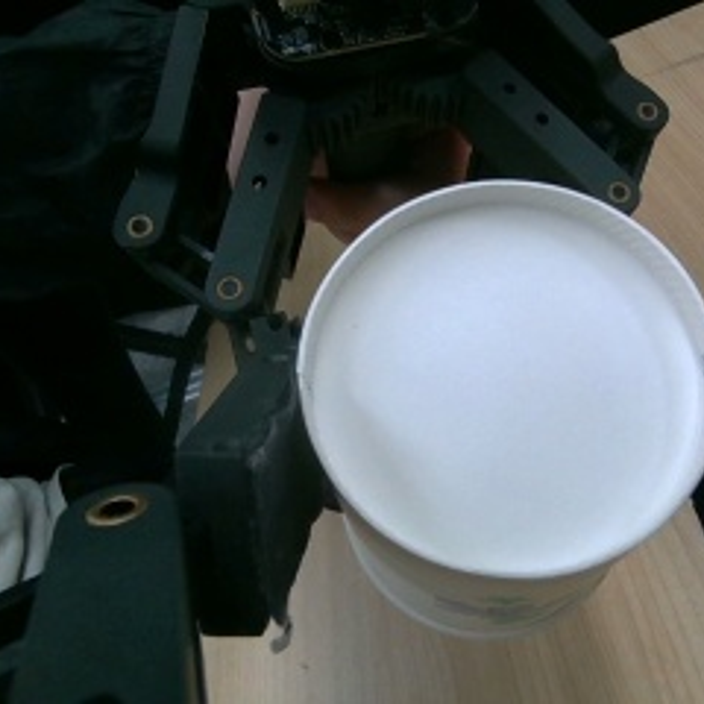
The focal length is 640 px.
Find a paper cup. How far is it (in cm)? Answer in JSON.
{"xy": [511, 376], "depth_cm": 8.4}
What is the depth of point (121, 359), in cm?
46.5
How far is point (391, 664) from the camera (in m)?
0.21
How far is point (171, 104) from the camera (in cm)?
13.0
